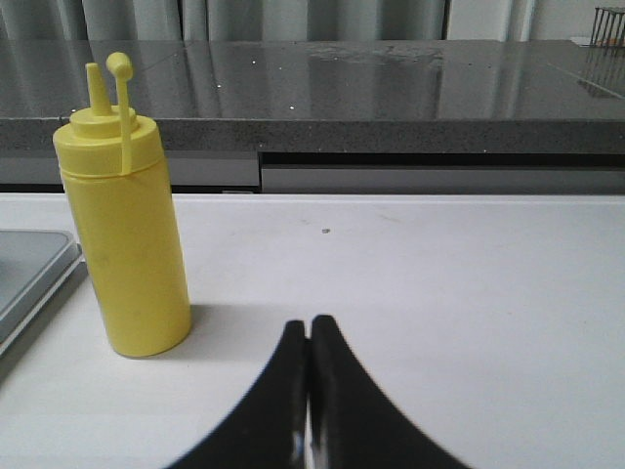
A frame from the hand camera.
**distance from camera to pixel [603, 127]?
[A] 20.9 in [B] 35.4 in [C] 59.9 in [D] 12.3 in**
[A]

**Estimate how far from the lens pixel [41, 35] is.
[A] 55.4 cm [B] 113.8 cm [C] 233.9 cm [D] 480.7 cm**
[B]

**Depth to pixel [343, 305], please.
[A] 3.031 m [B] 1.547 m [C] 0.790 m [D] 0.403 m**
[D]

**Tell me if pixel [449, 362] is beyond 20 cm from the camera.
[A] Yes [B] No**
[A]

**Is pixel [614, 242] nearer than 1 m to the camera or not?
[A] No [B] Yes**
[B]

